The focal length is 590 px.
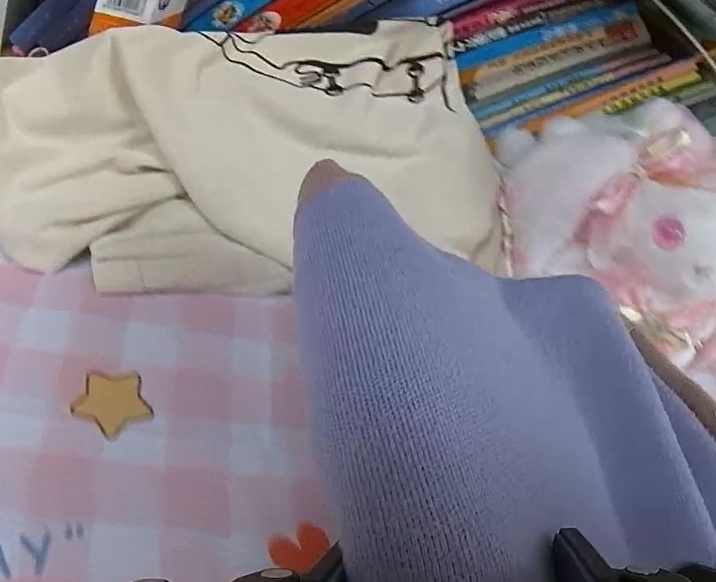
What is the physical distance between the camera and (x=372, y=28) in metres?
0.352

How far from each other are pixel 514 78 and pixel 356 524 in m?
0.370

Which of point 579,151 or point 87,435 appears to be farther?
point 579,151

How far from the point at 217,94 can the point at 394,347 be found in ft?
0.694

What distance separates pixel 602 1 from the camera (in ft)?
1.153

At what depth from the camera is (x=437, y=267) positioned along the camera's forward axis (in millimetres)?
187

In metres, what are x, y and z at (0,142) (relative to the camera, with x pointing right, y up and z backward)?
(-0.195, 0.088, -0.269)

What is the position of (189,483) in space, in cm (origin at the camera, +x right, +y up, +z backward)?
(-6.6, -6.9, -20.7)

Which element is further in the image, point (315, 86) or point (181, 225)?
point (315, 86)

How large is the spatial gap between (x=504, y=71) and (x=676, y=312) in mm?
209

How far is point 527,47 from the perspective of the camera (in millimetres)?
381

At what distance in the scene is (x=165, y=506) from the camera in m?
0.196

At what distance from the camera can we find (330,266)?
180mm

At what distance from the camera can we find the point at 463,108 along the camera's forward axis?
363mm

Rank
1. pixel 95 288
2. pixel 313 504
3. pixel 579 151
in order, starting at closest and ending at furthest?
1. pixel 313 504
2. pixel 95 288
3. pixel 579 151

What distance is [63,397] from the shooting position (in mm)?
216

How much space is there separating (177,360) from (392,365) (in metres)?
0.134

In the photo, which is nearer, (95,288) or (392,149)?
(95,288)

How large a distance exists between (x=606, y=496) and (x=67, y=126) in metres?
0.306

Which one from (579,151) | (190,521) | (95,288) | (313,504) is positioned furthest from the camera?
(579,151)

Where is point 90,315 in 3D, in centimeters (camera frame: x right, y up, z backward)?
(-12.5, -0.6, -25.5)

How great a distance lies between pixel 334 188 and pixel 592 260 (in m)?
0.182

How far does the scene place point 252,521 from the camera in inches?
8.03
